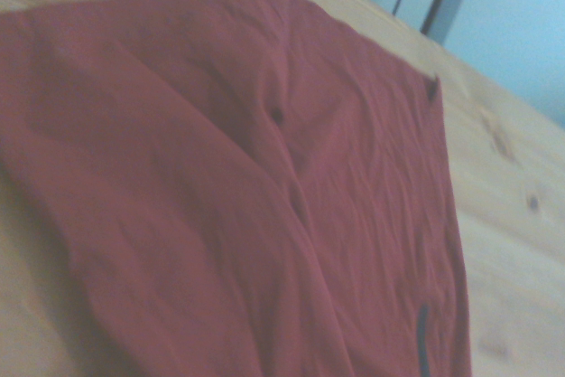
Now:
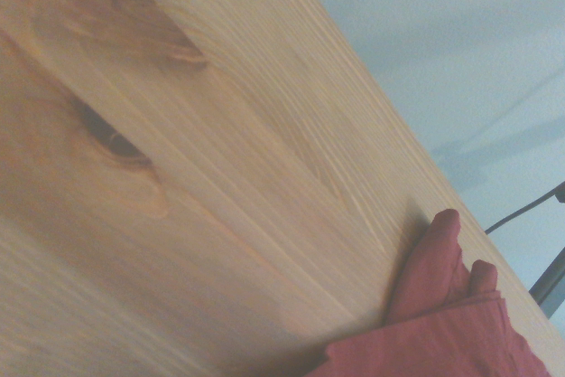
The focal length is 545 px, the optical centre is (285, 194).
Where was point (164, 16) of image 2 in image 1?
out of view
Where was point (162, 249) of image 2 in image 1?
out of view
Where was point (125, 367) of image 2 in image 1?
out of view
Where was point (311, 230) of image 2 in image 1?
out of view
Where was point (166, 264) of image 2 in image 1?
out of view
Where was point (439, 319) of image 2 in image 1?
[209, 0]
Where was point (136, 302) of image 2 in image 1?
out of view
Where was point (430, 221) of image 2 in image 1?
out of view
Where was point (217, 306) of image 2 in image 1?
out of view
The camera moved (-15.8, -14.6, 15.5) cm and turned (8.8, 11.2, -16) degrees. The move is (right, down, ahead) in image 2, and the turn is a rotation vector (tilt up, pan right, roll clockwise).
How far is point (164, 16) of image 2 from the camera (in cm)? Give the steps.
In image 1: out of view, so can't triangulate
Depth by eye ≈ 17.0 cm
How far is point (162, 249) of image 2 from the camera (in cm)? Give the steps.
In image 1: out of view, so can't triangulate
Depth by eye ≈ 14.4 cm
